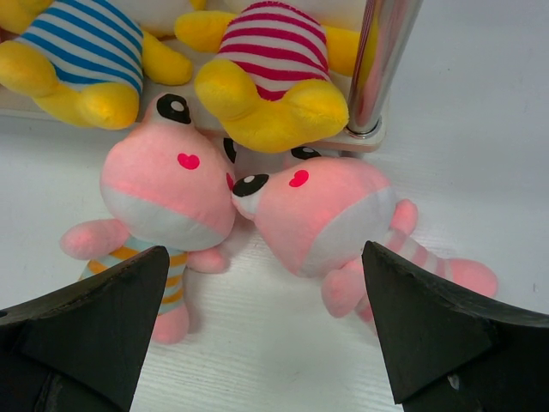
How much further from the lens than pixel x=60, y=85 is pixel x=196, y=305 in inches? 3.3 inches
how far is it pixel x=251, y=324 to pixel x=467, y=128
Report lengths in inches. 10.7 inches
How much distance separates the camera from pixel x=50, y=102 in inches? 9.3 inches
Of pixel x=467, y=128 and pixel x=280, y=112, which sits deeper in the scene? Pixel x=467, y=128
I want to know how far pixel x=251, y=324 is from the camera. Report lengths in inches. 11.9 inches
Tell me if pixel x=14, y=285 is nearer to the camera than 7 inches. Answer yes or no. No
